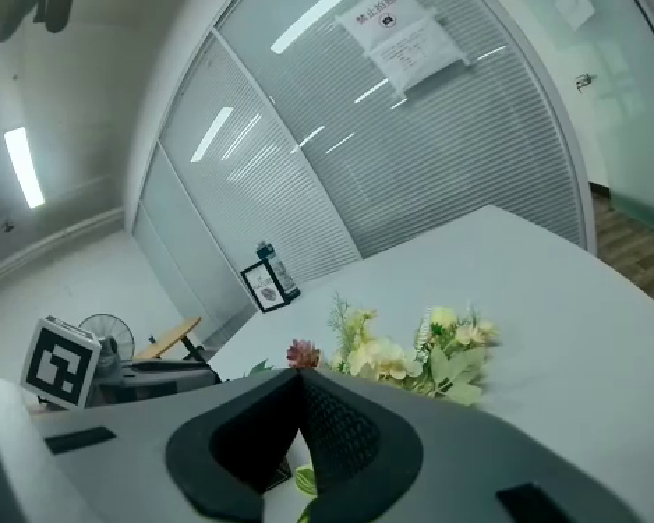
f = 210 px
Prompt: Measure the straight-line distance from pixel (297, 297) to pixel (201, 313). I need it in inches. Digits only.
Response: 92.9

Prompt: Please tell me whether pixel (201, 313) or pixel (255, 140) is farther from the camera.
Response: pixel (201, 313)

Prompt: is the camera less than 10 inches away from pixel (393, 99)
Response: no

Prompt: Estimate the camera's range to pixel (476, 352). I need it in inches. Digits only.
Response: 6.6

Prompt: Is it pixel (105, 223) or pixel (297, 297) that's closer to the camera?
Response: pixel (297, 297)

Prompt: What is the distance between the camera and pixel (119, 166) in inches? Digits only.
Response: 76.5

